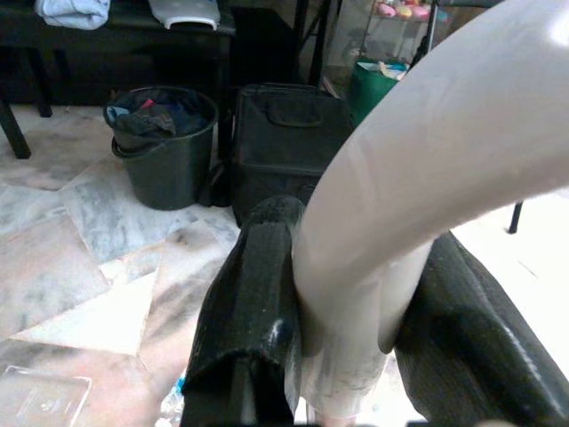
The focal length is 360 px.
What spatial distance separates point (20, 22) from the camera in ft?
2.662

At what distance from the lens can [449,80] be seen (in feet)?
0.225

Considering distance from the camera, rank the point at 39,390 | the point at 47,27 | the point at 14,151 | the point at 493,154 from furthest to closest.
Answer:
the point at 14,151, the point at 47,27, the point at 39,390, the point at 493,154

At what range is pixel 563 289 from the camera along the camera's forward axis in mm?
1003

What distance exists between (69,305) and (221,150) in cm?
53.5

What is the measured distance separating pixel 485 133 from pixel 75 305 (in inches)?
35.66

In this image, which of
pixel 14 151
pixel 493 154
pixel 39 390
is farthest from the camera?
pixel 14 151

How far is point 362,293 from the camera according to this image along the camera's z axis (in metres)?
0.059

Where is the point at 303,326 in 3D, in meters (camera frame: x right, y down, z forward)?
(0.004, 0.023, 0.069)

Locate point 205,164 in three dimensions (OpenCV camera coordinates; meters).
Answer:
(-0.211, -0.112, 0.948)

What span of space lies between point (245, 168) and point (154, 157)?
224mm

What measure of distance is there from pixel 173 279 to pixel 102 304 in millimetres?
159

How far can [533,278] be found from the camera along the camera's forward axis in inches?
39.90

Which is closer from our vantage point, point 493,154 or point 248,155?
point 493,154

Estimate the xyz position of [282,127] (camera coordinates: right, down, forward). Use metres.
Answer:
(-0.009, -0.220, 0.997)

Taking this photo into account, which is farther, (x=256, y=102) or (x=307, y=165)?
(x=256, y=102)

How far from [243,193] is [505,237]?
84.2 cm

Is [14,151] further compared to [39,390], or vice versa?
[14,151]

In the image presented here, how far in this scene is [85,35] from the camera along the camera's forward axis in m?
0.845

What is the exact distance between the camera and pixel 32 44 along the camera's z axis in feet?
2.789

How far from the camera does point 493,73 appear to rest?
0.206 ft

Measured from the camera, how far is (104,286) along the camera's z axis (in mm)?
821

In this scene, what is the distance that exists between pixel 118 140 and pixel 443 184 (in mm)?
923
